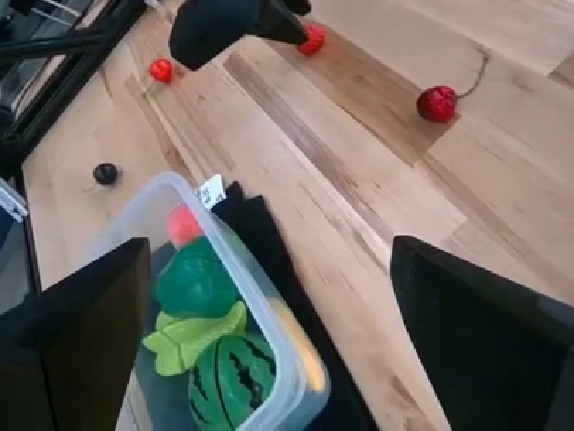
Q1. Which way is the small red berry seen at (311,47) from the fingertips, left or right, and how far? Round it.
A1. Estimate: 5 cm right.

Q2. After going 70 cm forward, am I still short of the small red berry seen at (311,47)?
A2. no

